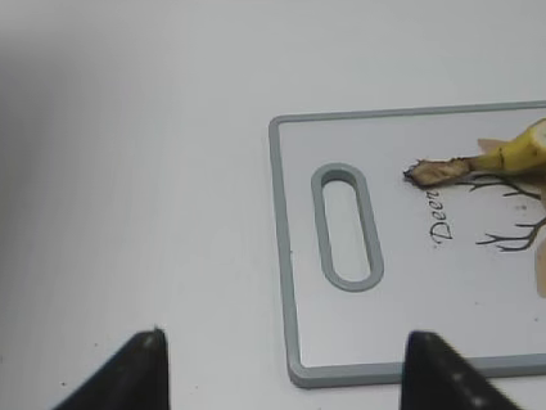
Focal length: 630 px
Operator: how far apart the bare table seen at (89, 153) and point (492, 79)
Reply in plain English.
Robot: The estimated distance from point (492, 79) to the bare table seen at (89, 153) is 34 centimetres.
Operator: how far apart point (257, 187) and point (156, 360)
Reply in plain English.
Robot: The estimated distance from point (156, 360) to point (257, 187) is 36 centimetres.
Operator: how far apart point (529, 113) and point (136, 98)
Reply in plain English.
Robot: The estimated distance from point (136, 98) to point (529, 113) is 32 centimetres.
